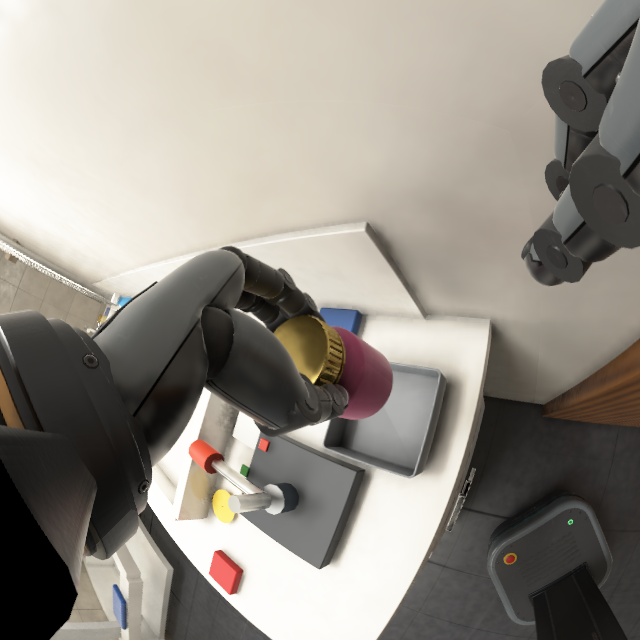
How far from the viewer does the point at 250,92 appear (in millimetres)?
135

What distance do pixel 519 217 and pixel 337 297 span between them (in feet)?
0.98

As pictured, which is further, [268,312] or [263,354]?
[268,312]

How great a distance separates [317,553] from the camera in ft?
1.04

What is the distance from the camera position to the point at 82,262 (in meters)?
0.95

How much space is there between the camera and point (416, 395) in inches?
14.49

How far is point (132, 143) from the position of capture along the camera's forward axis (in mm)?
195

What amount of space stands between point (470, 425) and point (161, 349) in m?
0.37

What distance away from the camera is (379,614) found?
0.24 m

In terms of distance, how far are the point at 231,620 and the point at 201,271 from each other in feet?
8.27

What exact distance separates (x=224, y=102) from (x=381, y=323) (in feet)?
1.25

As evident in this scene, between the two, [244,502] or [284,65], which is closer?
[284,65]

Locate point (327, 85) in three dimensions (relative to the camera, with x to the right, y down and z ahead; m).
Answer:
(0.004, -0.135, 0.121)

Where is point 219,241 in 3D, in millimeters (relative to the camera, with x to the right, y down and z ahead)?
(-147, -115, 380)

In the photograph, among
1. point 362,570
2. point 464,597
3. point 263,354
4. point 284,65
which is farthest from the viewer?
point 464,597

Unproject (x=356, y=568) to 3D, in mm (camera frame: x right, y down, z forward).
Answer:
(55, 373, 301)

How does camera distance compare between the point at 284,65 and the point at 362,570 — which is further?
the point at 362,570

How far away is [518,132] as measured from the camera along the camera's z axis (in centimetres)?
10.4

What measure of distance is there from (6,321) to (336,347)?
0.499 ft

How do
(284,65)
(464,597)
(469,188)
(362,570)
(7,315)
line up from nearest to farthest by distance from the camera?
1. (7,315)
2. (284,65)
3. (469,188)
4. (362,570)
5. (464,597)

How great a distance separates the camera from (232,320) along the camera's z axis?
0.09 m

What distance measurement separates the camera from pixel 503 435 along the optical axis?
3.039 ft

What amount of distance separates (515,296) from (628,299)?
5.69 inches
